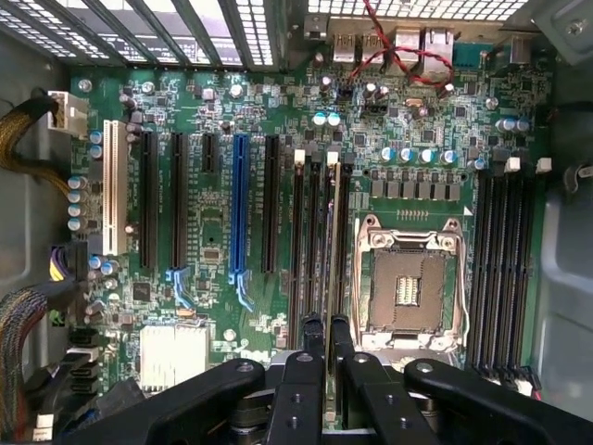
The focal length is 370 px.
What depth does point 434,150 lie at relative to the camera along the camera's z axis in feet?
0.795

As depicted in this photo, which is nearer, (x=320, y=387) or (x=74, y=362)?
(x=320, y=387)

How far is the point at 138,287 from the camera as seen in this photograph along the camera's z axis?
24.7cm

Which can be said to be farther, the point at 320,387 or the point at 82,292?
the point at 82,292

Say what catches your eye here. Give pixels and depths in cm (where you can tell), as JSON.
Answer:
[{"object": "ram", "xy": [331, 240]}, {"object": "empty socket", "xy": [407, 277], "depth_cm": 24.7}]

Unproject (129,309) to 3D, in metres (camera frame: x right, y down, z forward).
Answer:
(-0.114, 0.057, 0.249)

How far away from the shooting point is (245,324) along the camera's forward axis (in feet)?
0.820

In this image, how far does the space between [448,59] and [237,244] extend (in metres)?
0.169

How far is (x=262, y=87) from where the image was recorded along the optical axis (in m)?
0.240

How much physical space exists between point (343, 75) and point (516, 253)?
16.8cm

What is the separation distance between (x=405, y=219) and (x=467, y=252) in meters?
0.049

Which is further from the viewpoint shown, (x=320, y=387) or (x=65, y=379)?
(x=65, y=379)

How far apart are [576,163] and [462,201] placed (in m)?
0.068

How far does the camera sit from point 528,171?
0.227m

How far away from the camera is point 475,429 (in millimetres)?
89

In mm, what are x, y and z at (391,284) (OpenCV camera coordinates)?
(65, 39, 246)

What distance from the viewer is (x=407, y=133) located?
0.242 m

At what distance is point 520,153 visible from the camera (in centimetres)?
24.1
